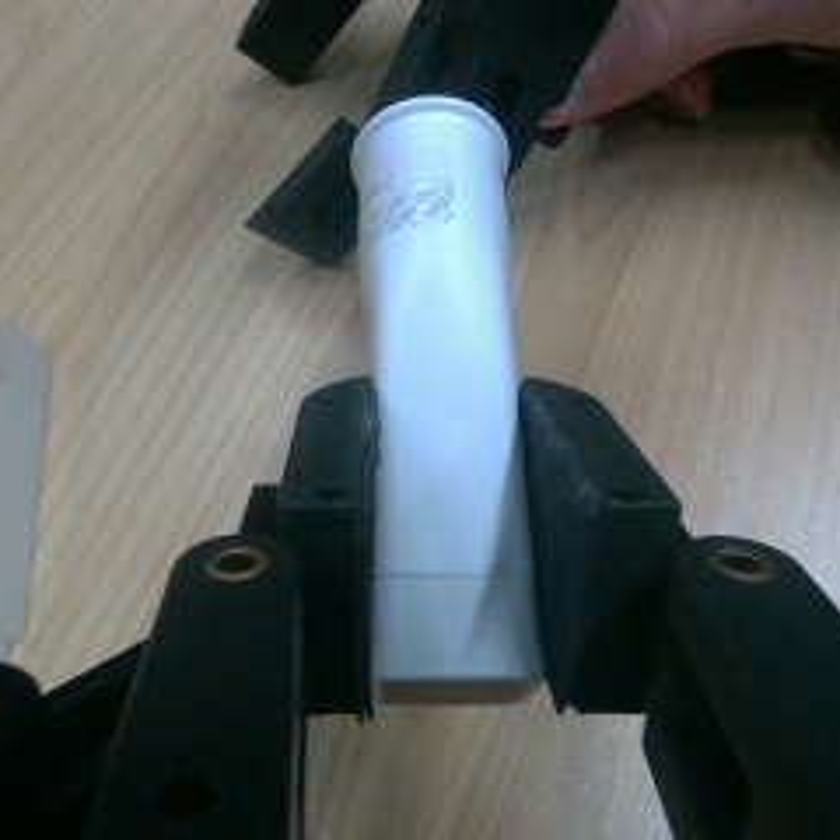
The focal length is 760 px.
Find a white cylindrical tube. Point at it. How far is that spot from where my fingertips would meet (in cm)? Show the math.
Where the fingertips would meet: at (439, 471), depth ~ 11.4 cm
White cylindrical tube: at (453, 572), depth ~ 9.0 cm
Ahead = object depth - fingertip depth = 9.0 - 11.4 = -2.4 cm
Right of the fingertips ~ 0.0 cm
Down from the fingertips ~ 1.0 cm
Distance = sqrt(ahead**2 + right**2 + down**2) = sqrt((-2.4)**2 + 0.0**2 + 1.0**2) = 2.6 cm
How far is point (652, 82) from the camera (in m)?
0.173
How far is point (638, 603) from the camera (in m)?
0.076
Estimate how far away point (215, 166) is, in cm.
23.0
